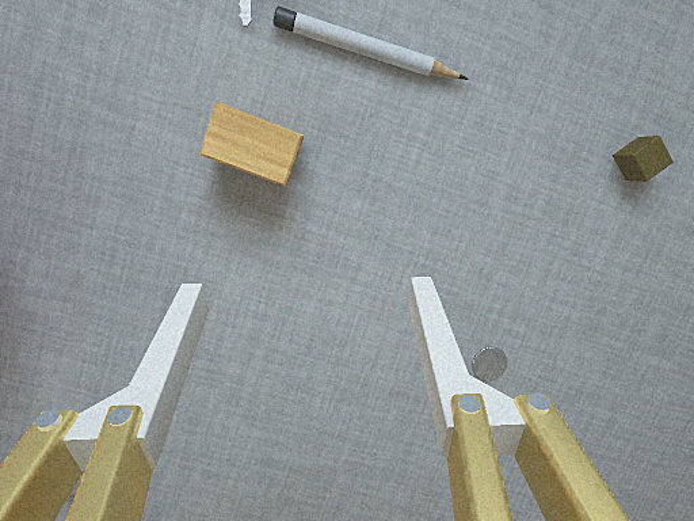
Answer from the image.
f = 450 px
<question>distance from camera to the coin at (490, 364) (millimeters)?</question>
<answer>Around 319 millimeters.</answer>
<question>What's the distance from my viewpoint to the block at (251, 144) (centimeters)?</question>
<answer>Around 23.7 centimeters.</answer>
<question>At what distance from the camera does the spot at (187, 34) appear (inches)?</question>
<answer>Around 10.3 inches.</answer>
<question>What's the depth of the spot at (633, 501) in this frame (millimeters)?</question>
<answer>Around 358 millimeters.</answer>
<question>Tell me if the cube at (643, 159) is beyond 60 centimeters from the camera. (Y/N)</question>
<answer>N.</answer>
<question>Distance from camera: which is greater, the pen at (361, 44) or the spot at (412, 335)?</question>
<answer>The spot at (412, 335).</answer>
